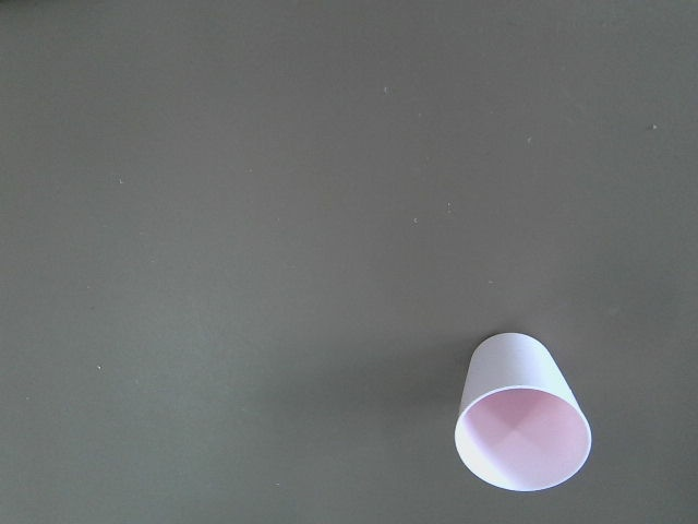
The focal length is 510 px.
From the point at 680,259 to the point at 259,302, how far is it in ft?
0.959

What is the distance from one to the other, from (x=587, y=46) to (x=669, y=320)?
185mm

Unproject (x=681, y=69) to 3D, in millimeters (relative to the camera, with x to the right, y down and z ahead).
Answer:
(185, -109, 281)

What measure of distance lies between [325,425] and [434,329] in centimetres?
13.3

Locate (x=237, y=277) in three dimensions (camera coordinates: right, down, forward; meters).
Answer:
(-0.087, 0.010, 0.393)

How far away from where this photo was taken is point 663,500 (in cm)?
38.8

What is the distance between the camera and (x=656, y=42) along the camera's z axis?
0.279 m

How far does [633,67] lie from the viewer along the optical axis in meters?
0.286

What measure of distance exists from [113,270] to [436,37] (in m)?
0.304

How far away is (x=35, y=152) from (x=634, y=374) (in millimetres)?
471

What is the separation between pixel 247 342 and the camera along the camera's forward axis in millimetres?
414

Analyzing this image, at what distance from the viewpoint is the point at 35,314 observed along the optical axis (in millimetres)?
451

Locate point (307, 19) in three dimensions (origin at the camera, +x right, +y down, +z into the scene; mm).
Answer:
(-26, -151, 312)

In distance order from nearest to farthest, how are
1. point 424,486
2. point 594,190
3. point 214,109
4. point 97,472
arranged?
point 594,190 < point 214,109 < point 424,486 < point 97,472

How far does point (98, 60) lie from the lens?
0.350 meters

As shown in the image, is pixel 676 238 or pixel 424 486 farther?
pixel 424 486

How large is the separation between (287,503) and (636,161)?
405 millimetres

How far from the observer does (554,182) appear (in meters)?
0.318

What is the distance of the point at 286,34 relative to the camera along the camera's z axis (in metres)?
0.318

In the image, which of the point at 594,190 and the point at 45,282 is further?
the point at 45,282

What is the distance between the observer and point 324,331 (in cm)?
39.5

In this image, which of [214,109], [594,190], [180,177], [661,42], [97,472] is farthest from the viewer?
[97,472]

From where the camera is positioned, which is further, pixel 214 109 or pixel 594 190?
pixel 214 109
